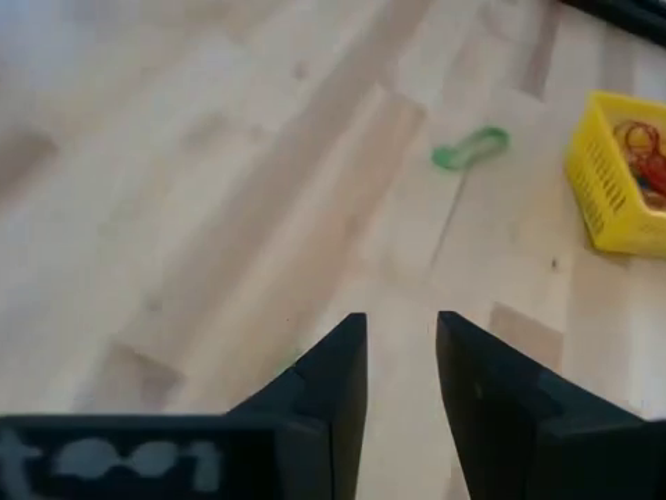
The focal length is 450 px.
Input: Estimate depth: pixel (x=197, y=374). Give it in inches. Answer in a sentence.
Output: The range from the camera to pixel (x=197, y=374) is 8.5in.
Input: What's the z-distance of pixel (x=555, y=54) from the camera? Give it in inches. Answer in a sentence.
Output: The camera is separated from pixel (x=555, y=54) by 17.4in.
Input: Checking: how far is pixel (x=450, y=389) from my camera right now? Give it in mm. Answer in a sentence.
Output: From the viewpoint of this photo, pixel (x=450, y=389) is 93mm away.
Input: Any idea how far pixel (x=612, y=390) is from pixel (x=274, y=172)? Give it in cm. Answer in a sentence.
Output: Measured in 3D, the distance from pixel (x=612, y=390) to pixel (x=274, y=172) is 24.3cm.
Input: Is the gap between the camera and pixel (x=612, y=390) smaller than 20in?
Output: Yep.
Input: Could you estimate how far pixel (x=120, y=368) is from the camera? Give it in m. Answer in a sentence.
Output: Looking through the camera, pixel (x=120, y=368) is about 0.212m away.
